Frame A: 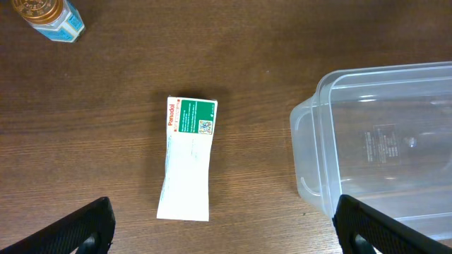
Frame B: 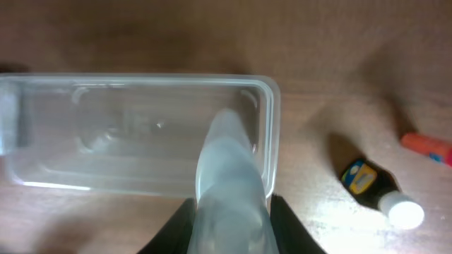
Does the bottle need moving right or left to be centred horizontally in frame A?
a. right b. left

a.

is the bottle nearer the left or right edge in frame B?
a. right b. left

a.

